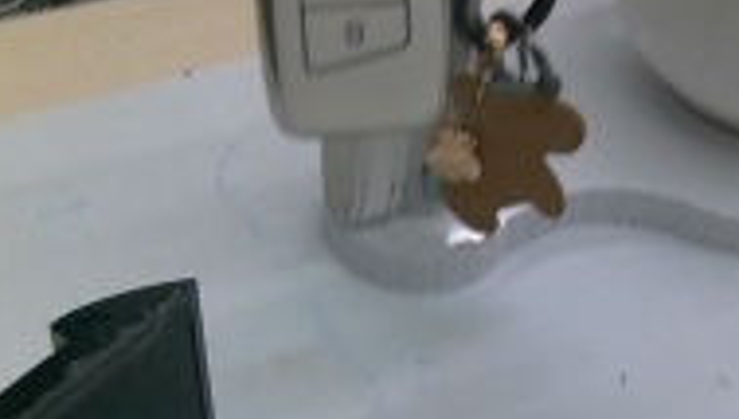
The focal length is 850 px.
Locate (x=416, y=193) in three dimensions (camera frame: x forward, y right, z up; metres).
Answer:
(0.247, 0.014, 0.004)

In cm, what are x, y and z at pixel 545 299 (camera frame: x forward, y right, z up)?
(25.0, 5.3, -2.7)

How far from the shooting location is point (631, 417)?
0.221 meters

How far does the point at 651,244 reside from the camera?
26.6 cm

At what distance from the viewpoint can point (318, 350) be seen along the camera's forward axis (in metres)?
0.236

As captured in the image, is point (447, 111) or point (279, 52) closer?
point (279, 52)

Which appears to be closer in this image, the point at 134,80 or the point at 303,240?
the point at 303,240

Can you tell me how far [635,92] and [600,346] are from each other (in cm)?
10.6

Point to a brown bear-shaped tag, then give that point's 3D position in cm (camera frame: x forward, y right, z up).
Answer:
[498,158], at (21.5, 3.3, 1.3)

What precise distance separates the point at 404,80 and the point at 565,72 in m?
0.131

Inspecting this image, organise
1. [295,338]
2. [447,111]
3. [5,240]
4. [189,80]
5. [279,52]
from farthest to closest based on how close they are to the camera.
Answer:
[189,80] > [5,240] > [295,338] > [447,111] > [279,52]

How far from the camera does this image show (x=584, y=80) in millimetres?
302

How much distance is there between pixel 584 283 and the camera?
254 mm

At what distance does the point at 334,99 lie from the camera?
0.631 feet

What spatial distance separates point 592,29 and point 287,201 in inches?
5.49

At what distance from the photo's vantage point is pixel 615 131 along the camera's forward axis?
28.3 centimetres

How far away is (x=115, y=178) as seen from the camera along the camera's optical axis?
0.280 m

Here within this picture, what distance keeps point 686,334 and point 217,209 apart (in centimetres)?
14.8
